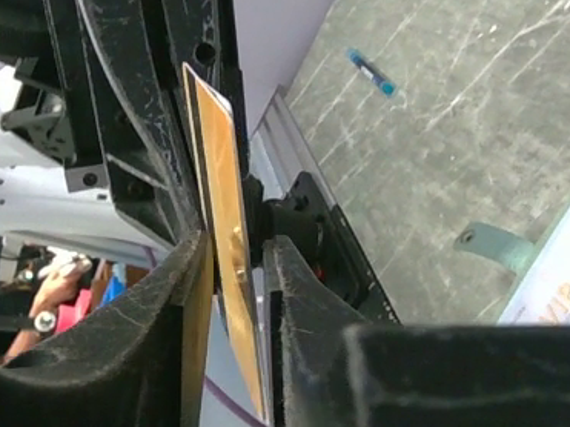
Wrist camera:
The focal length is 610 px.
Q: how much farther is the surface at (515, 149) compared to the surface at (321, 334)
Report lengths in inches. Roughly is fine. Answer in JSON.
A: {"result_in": 13}
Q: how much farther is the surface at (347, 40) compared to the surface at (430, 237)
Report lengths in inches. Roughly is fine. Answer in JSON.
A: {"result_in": 8}
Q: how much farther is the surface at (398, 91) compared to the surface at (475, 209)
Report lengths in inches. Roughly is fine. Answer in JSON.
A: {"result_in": 5}
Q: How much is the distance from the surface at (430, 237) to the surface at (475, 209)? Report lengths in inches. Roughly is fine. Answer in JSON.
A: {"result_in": 2}
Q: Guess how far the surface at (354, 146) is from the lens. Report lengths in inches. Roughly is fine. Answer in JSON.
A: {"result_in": 24}
